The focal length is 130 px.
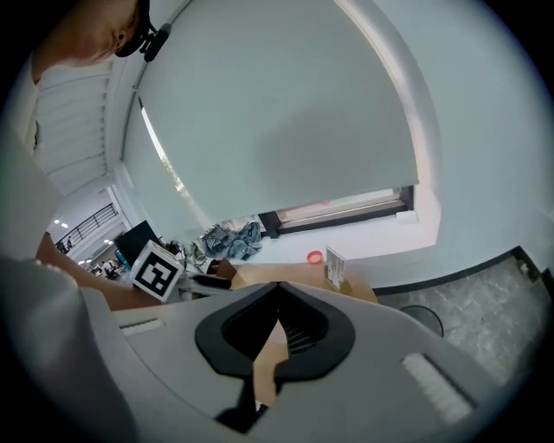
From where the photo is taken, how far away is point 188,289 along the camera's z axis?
17.5cm

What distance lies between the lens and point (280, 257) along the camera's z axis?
31.22 inches

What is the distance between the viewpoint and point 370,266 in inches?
20.79

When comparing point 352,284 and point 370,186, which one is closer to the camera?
point 352,284

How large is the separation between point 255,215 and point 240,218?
0.471 feet

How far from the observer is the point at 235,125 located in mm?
609

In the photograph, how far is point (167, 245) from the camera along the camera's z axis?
1.78m

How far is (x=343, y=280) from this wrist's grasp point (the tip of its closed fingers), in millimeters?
342

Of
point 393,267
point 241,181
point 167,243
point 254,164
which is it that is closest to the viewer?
point 393,267

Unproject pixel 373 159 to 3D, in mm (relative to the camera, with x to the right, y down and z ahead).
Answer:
(392, -244, 444)

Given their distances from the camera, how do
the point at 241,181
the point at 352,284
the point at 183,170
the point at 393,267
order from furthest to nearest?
the point at 183,170 > the point at 241,181 > the point at 393,267 > the point at 352,284

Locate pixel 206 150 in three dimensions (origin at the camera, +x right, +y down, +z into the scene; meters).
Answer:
(-0.492, -0.461, 0.768)

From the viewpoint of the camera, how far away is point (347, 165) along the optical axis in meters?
0.51

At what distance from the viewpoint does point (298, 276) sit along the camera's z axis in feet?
1.70

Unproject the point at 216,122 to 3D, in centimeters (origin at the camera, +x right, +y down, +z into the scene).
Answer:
(-36.7, -57.0, 63.0)

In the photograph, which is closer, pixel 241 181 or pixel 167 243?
pixel 241 181

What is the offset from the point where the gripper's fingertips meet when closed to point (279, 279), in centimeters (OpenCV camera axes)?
(0.9, 21.9, 43.9)

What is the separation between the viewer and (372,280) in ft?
1.88

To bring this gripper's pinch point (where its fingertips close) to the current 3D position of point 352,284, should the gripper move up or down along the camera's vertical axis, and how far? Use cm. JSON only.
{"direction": "down", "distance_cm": 16.9}

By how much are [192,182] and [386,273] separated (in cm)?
150.5

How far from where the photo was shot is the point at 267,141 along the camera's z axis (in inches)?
23.55

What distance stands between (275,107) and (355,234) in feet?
2.50

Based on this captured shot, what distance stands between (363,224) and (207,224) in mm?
1368

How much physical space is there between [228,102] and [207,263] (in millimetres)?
1264

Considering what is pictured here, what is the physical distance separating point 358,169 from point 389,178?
0.469 feet

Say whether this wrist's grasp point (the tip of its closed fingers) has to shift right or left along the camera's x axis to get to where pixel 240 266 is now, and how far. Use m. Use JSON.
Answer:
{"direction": "left", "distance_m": 0.227}

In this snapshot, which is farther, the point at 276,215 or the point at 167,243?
the point at 167,243
